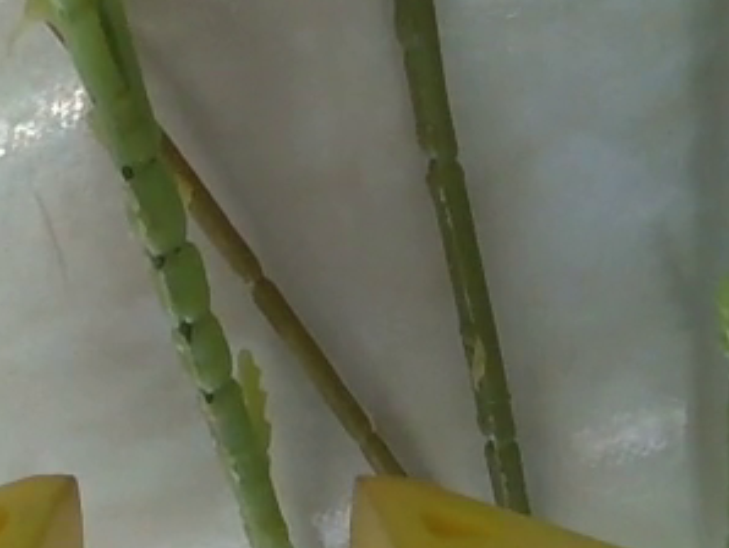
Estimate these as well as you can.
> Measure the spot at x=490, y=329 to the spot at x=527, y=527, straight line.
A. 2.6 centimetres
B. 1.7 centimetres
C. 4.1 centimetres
C
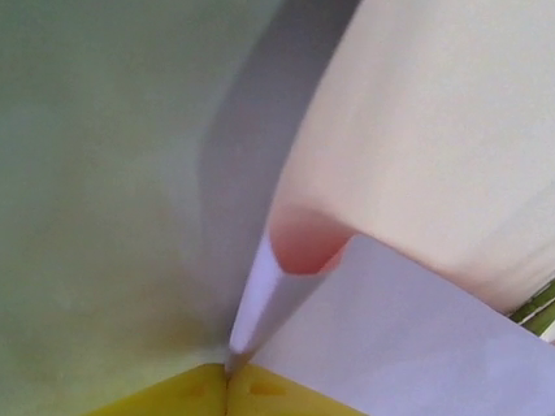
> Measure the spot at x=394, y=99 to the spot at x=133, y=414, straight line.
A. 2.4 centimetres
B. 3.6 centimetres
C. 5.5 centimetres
C
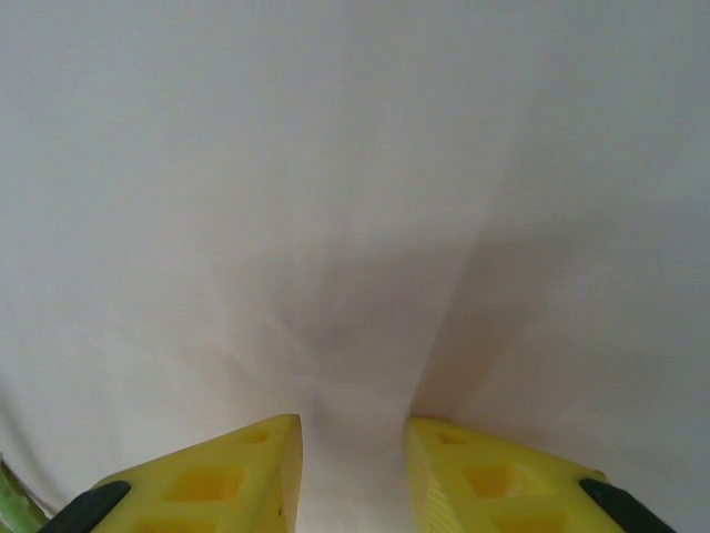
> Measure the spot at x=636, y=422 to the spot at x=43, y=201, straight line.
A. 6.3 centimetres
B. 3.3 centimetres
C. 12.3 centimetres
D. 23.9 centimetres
C
